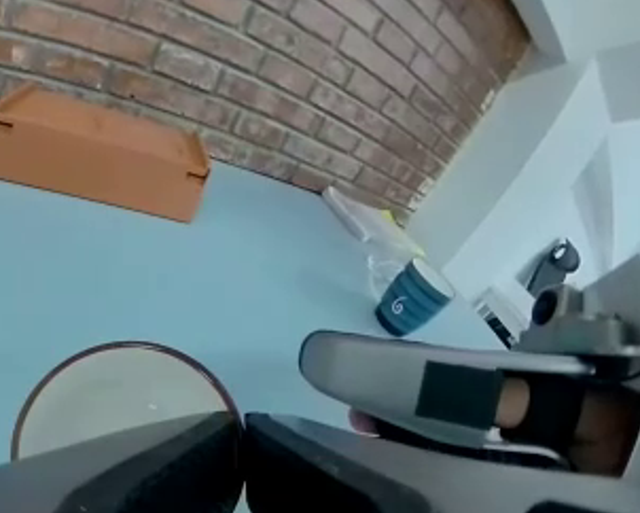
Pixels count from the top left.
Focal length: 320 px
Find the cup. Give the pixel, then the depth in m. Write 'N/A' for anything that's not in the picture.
(412, 299), 0.42 meters

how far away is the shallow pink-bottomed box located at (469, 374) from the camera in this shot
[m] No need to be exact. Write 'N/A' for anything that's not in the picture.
N/A

